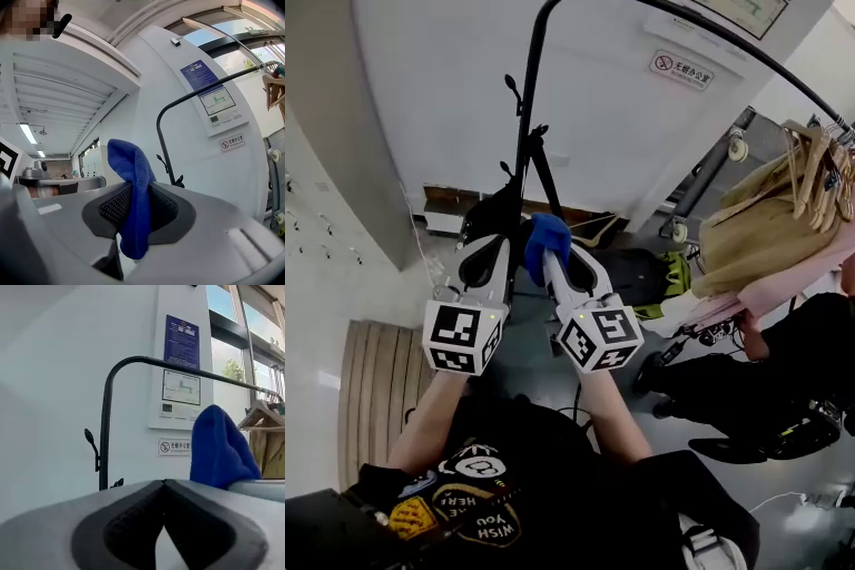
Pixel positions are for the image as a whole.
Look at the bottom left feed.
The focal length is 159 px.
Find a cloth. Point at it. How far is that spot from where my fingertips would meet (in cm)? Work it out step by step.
Where the fingertips would meet: at (175, 478), depth: about 11.0 cm
Cloth: at (220, 449), depth: about 12.5 cm
Forward = object depth - fingertip depth = 12.5 - 11.0 = 1.5 cm
Right of the fingertips: about 3.8 cm
Down from the fingertips: about -1.7 cm
Distance = sqrt(forward^2 + right^2 + down^2) = sqrt(1.5^2 + 3.8^2 + (-1.7)^2) = 4.4 cm
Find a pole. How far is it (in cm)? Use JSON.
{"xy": [107, 422], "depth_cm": 43.5}
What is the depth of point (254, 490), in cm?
10.4
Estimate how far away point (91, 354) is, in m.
0.887
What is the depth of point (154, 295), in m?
1.142
